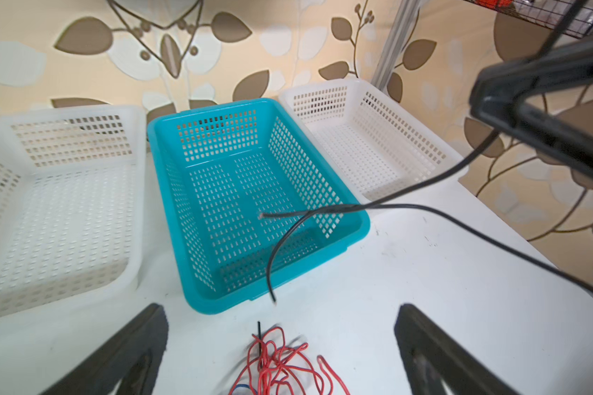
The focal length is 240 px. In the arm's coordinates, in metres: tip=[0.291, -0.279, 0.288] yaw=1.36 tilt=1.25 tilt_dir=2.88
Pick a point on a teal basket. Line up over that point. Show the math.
Teal basket: pixel (209, 112)
Spot straight below the gripper: (251, 392)
Error right in the image ≈ -0.121 m
Error up in the image ≈ 0.390 m
Image right, in the arm's axes = (cos(yaw), sin(yaw)) = (cos(1.36), sin(1.36)) = (0.209, 0.978)
Image up, in the arm's axes = (-sin(yaw), cos(yaw)) = (-0.978, 0.209)
Move = error right × image right + error up × image up = -0.121 × (0.209, 0.978) + 0.390 × (-0.978, 0.209) = (-0.407, -0.037) m
Target = tip + move = (0.291, -0.279) + (-0.407, -0.037) = (-0.116, -0.316) m
Length of the move = √((-0.407)² + (-0.037)²) = 0.409 m
Already lined up (within 0.02 m)? 0.409 ≥ 0.02, so no
